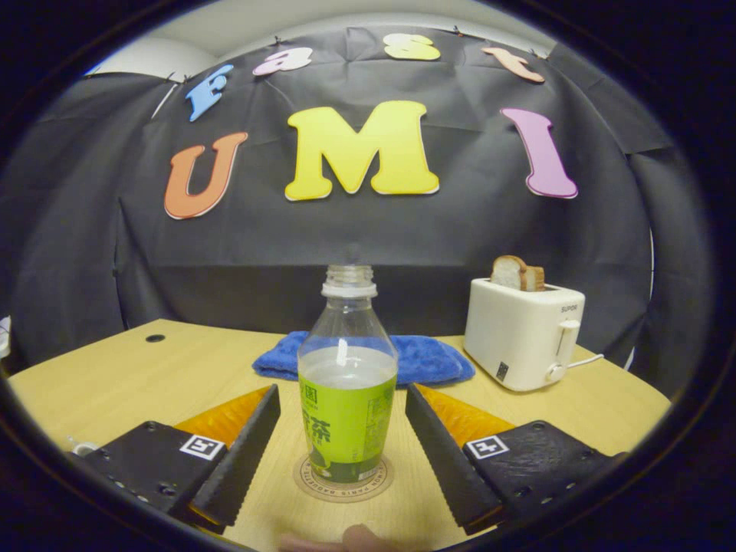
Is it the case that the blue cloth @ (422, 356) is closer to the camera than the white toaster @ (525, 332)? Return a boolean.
False

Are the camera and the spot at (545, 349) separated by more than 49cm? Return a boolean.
False

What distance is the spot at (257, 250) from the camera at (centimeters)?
The spot at (257, 250) sits about 56.1cm away.

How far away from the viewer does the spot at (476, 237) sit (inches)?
About 19.1in from the camera.

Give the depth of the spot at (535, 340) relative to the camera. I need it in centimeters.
Its depth is about 26.2cm.

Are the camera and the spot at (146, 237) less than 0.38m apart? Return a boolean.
False

